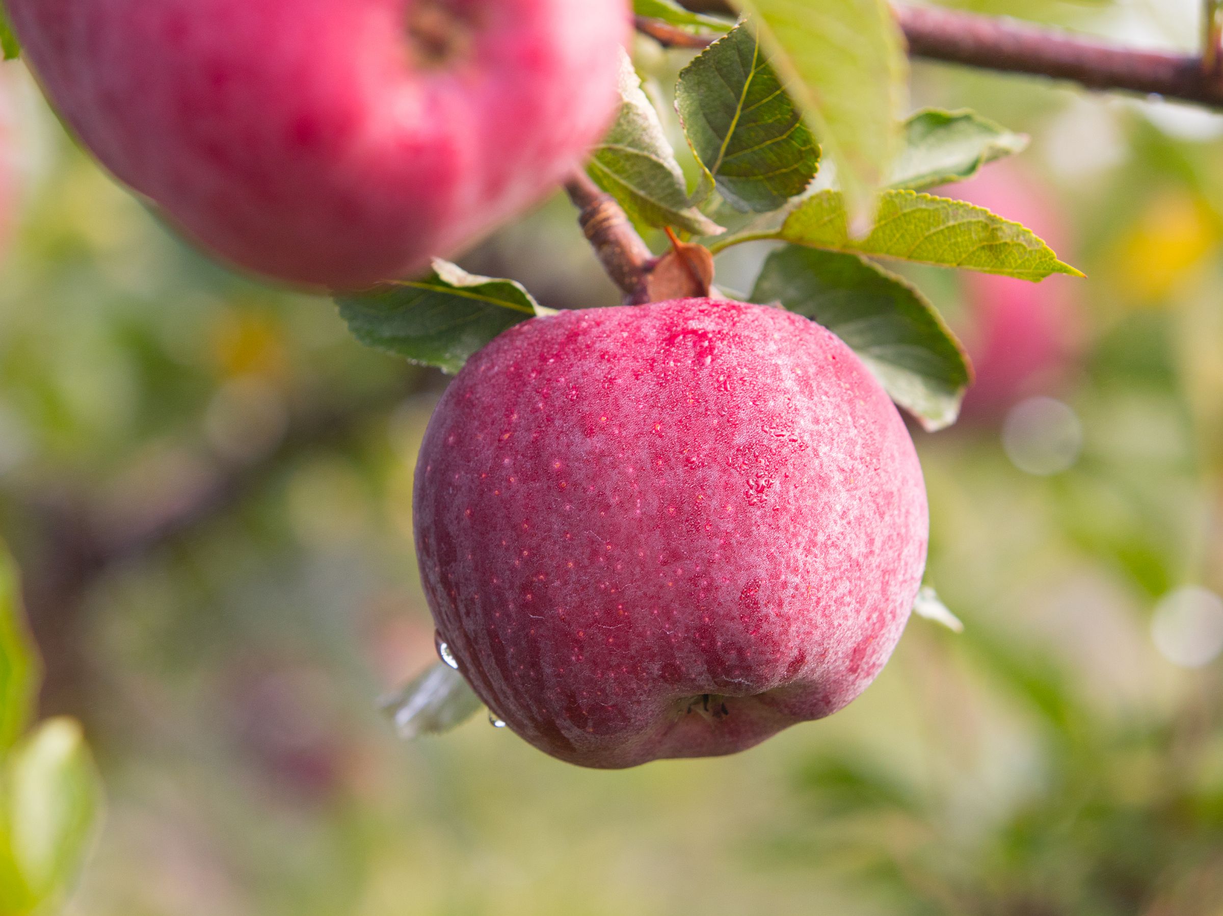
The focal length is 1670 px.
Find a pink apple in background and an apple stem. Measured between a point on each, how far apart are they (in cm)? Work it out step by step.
Pink apple in background: pixel (667, 527), depth ≈ 24.3 cm
Apple stem: pixel (612, 237), depth ≈ 26.5 cm
Offset in the image plane ≈ 4.6 cm
Depth offset = 26.5 − 24.3 = 2.2 cm
Distance = √(offset in the image plane² + depth offset²) = √(4.6² + 2.2²) = 5.1 cm
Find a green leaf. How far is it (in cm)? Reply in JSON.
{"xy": [926, 235], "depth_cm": 25.6}
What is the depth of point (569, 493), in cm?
24.4
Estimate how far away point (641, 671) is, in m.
0.248
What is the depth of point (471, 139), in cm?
18.9
